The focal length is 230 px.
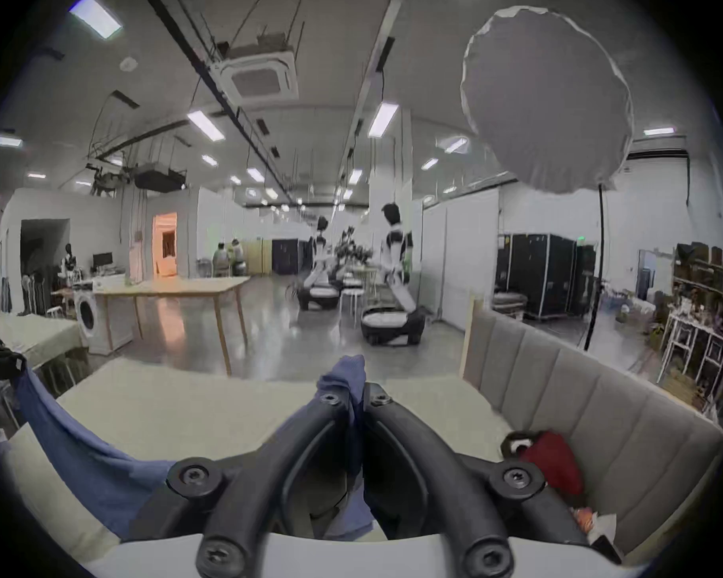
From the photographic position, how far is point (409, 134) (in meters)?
5.160

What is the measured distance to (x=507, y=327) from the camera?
27.70 inches

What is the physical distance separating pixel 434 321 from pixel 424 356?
3.836ft

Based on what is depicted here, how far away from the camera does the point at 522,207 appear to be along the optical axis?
5739mm

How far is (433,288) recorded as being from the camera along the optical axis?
134.77 inches

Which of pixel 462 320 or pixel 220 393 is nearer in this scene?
pixel 220 393

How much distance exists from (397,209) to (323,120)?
17.723 feet

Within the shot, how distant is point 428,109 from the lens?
4.661 meters

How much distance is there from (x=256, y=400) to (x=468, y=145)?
8.521 meters

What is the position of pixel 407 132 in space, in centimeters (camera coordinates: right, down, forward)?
(126.5, -428.8, 514.7)

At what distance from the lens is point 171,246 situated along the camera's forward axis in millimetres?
5412

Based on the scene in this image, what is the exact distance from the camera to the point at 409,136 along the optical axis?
203.60 inches

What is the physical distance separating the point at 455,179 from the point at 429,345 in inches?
347.06

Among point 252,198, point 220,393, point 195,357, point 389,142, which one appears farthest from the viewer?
point 252,198

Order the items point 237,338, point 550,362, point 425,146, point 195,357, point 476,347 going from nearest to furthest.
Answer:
point 550,362, point 476,347, point 195,357, point 237,338, point 425,146

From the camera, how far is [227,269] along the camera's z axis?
5787 mm

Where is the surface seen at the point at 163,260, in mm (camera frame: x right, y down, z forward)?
(-6459, -965, 5448)

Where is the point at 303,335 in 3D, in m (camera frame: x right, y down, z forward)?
(-0.720, 0.581, 2.684)

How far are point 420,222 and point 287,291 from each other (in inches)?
133.58

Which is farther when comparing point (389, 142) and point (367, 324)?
point (389, 142)

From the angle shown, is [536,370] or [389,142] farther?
[389,142]

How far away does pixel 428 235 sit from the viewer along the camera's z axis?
11.663 ft

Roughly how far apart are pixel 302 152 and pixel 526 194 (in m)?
8.083
